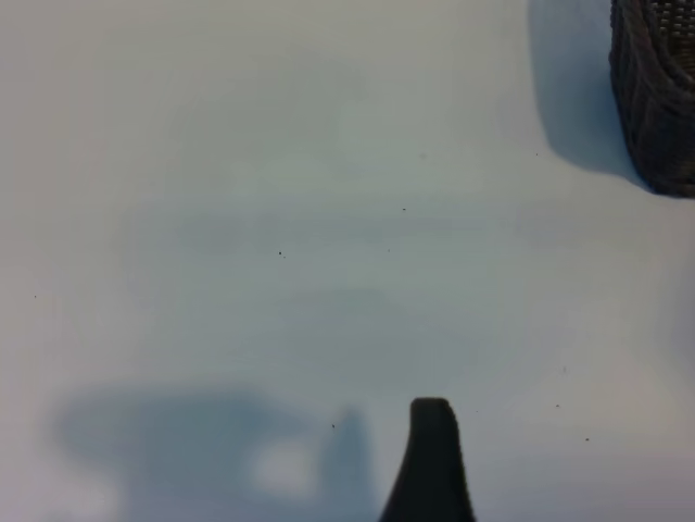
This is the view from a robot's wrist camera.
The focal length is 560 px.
Question: How far back from the basket seen at (657, 88) is the point at (294, 117) along the optical axis (cm)?
Answer: 5.6 cm

Question: Identify the one closer to the camera: the point at (576, 81) or the point at (636, 287).
Answer: the point at (636, 287)

Question: What distance separates the point at (294, 117) from the basket seen at (657, 88) (cm)?
Answer: 16.6 cm

Question: Tell me the distance between the camera and the point at (318, 163). Give it in cm.
Answer: 27.8 cm

Question: Is the gap between the camera and the point at (494, 54) smaller than 10 cm?
Answer: no

